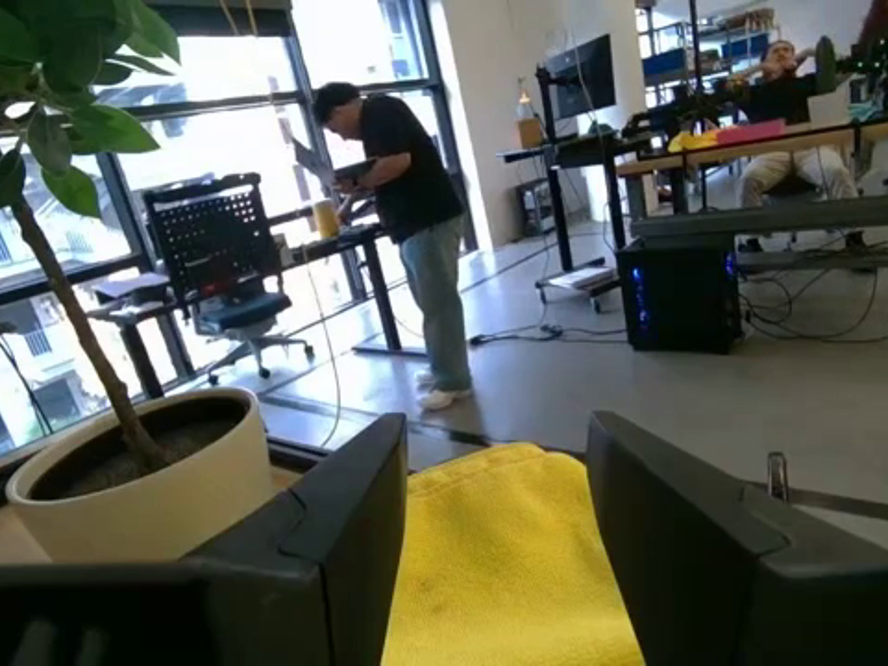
1. Q: Based on the wrist camera image, which vertical direction must the end effector shift to point directly at the yellow towel at (507,598)?
down
2. Estimate the left/right move needed to align the gripper with the yellow towel at (507,598). (in centimetres)
1.4 centimeters right
3. If the hand keeps moving straight where it points, how far until the fingertips are level with the yellow towel at (507,598) (centimetres)?
9.1 centimeters
